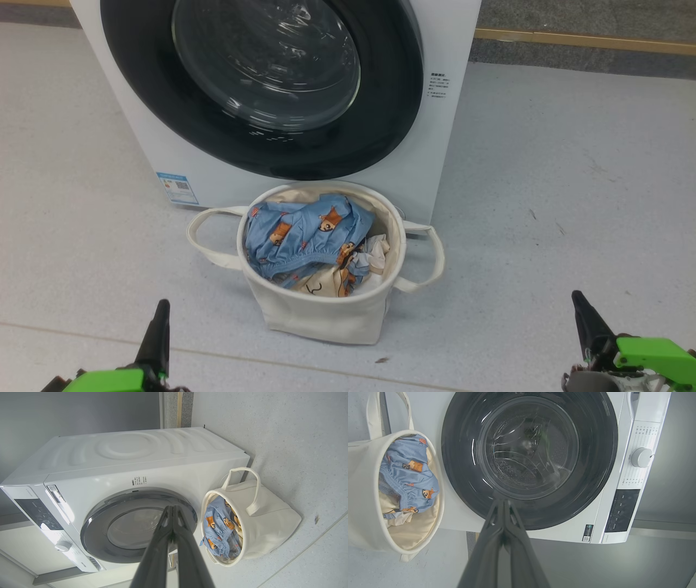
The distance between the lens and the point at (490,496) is 524 mm.
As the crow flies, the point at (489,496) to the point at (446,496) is 159 mm.
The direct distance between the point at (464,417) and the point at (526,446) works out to 206 mm.
